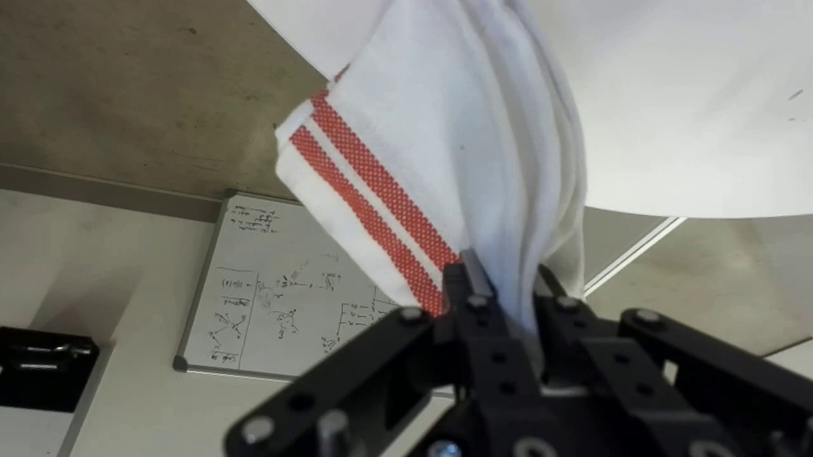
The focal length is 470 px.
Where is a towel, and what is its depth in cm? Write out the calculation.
Pixel: (430, 164)
Endpoints: (355, 58), (582, 263)
Size in the image = sqrt((582 - 355)**2 + (263 - 58)**2) = 306 px
Physical size ~ 11.3 cm
Depth = focal length * physical size / size in the image = 470 * 11.3 / 306 = 17.4 cm
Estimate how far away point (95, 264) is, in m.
1.409
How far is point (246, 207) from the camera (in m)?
1.631
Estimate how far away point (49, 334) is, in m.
1.201
